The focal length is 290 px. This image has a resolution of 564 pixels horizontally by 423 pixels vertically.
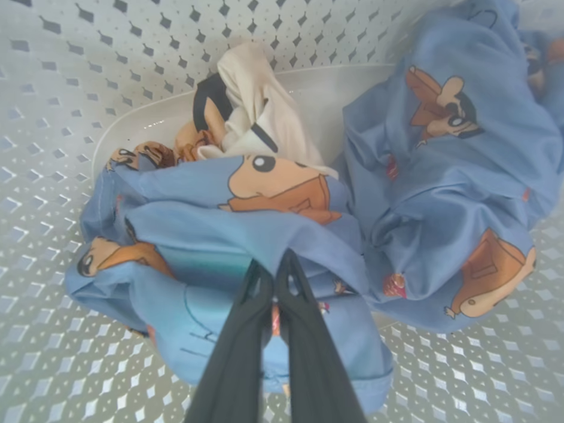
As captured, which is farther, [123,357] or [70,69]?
[123,357]

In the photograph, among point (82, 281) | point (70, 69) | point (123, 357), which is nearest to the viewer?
point (70, 69)

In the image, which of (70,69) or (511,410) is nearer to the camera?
(70,69)

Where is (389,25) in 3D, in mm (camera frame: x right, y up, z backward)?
(46, 80, -123)

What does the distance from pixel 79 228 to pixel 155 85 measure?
82 millimetres

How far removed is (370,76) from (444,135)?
6.0 centimetres

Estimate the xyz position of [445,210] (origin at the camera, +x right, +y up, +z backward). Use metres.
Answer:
(0.066, 0.000, -0.119)

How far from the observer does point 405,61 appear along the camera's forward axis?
13.5 cm

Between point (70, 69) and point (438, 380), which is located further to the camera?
point (438, 380)

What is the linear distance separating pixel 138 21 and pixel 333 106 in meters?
0.110

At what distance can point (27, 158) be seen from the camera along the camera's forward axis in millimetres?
115

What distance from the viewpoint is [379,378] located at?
0.110 m

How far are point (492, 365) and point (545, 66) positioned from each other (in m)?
0.147

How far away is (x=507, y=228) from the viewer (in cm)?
10.9

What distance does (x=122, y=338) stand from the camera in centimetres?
16.9

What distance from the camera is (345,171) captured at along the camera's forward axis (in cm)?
16.4

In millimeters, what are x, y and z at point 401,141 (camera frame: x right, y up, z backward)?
(57, 33, -139)

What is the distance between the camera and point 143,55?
0.108 metres

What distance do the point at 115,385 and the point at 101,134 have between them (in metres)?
0.129

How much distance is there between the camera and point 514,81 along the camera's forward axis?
0.107m

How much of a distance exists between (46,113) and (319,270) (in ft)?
0.393

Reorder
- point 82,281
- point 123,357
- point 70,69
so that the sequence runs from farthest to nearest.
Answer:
point 123,357 → point 82,281 → point 70,69

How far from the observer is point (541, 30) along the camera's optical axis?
0.109m
